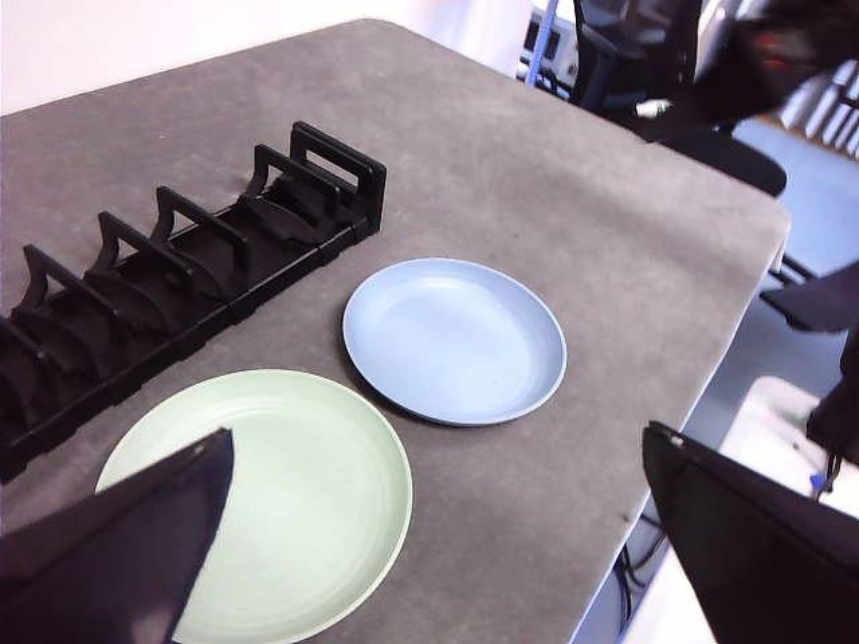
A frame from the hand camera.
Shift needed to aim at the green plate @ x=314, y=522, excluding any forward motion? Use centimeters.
Before approaching the green plate @ x=314, y=522, the arm must first move 8.5 cm left and 20.1 cm down.
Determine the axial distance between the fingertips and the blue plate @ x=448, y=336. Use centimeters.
The approach-axis offset between the TCP and the blue plate @ x=448, y=336 is 41.0 cm.
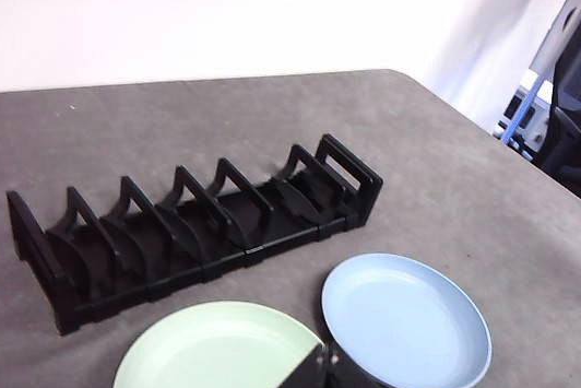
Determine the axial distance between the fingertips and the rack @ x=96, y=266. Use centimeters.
The approach-axis offset between the TCP and the rack @ x=96, y=266 is 33.9 cm.
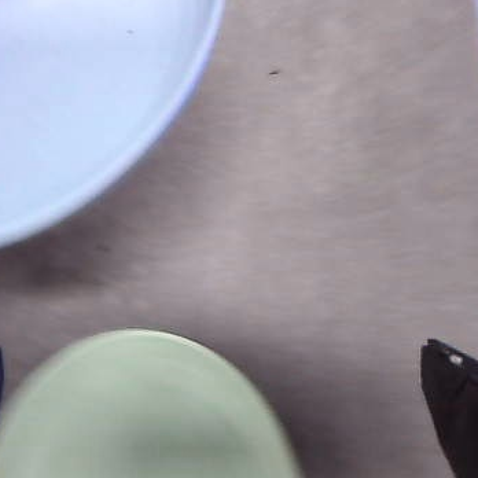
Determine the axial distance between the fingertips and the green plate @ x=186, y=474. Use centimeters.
The approach-axis offset between the TCP and the green plate is 15.9 cm.
